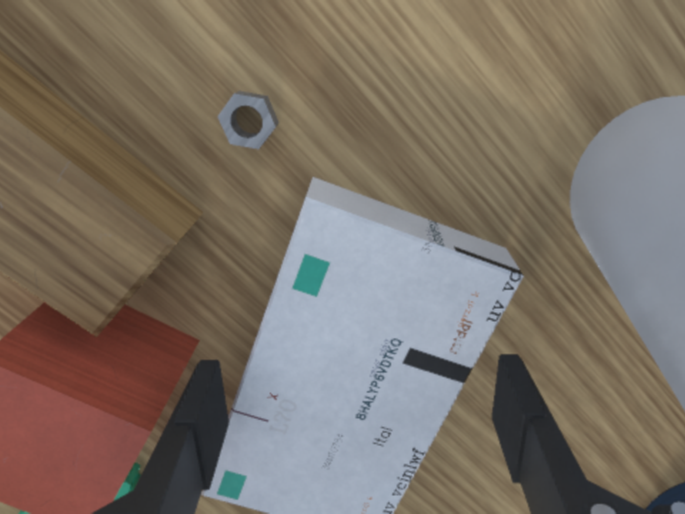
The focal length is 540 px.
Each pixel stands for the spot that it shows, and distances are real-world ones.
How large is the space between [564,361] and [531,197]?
0.058 metres

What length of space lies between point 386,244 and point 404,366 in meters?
0.037

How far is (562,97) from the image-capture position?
0.455ft

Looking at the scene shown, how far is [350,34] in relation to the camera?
0.135 meters

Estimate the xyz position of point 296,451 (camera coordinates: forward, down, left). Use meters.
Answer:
(0.162, 0.059, 0.014)

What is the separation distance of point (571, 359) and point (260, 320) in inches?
3.95

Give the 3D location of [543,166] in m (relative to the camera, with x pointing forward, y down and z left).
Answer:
(0.146, -0.025, -0.056)

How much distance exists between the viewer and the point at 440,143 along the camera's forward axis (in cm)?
14.5

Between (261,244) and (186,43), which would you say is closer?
(186,43)

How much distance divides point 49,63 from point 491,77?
114 millimetres

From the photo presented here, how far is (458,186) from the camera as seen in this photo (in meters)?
0.149

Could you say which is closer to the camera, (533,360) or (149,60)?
(149,60)

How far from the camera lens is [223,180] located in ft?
0.497

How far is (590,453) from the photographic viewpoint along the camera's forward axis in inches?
7.28

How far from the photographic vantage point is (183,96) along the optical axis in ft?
0.469

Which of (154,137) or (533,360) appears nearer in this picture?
(154,137)

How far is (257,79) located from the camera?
0.460 feet
